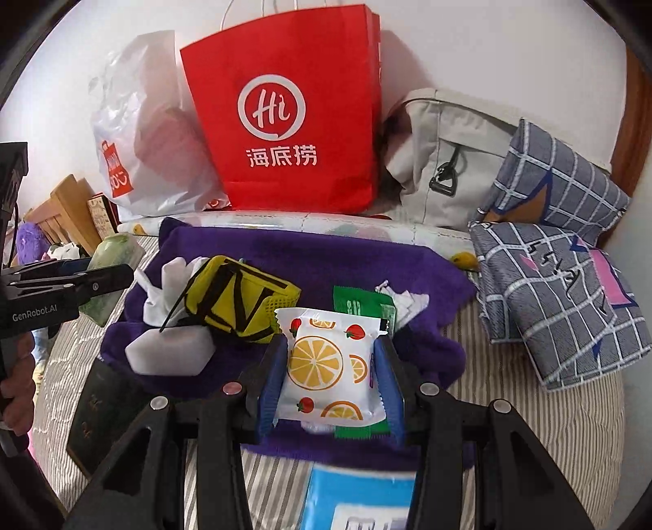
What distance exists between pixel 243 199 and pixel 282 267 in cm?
15.3

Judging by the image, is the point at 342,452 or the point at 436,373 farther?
the point at 436,373

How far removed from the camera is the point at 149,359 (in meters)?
0.171

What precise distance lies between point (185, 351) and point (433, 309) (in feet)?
0.694

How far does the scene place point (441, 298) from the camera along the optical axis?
8.20 inches

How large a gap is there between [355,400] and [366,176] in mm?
259

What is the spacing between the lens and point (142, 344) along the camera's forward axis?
17.6 centimetres

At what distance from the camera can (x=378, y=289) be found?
25.2 cm

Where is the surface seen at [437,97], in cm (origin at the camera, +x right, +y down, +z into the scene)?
(11.3, -19.1, 19.8)

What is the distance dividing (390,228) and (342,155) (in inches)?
4.06

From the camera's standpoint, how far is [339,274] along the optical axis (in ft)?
0.871

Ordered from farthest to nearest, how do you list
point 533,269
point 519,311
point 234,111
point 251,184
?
point 251,184 → point 234,111 → point 533,269 → point 519,311

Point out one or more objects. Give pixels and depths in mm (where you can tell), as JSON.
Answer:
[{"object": "green wipes packet", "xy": [359, 304], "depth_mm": 206}, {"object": "grey bag", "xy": [448, 159], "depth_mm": 244}, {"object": "blue tissue box", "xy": [359, 497]}, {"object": "white tissue pack", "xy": [169, 353], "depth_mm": 173}, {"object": "yellow pouch", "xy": [241, 300], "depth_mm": 225}, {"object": "dark box", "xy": [102, 412]}]

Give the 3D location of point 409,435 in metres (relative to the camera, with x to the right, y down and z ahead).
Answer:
(0.023, 0.047, 0.060)

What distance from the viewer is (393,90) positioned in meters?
0.280

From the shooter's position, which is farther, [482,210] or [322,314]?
[482,210]

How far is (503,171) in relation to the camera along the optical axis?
0.201 m

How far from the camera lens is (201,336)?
0.198 meters
